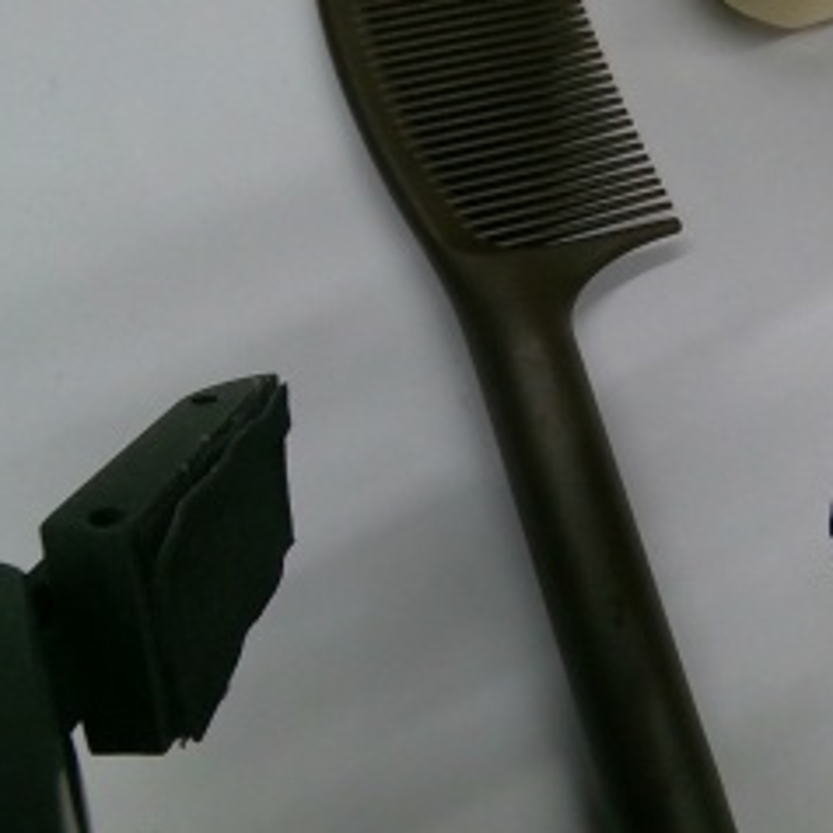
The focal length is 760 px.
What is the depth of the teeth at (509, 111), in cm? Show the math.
Real size ≈ 4.2 cm
Endpoints: (415, 154), (607, 68)
Apparent size = √((607 - 415)² + (154 - 68)²) = 210 px
Depth = focal length × real size / apparent size = 760 × 4.2 / 210 = 15.2 cm
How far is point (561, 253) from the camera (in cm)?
14.1
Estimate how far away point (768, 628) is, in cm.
13.7
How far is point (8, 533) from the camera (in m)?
0.136
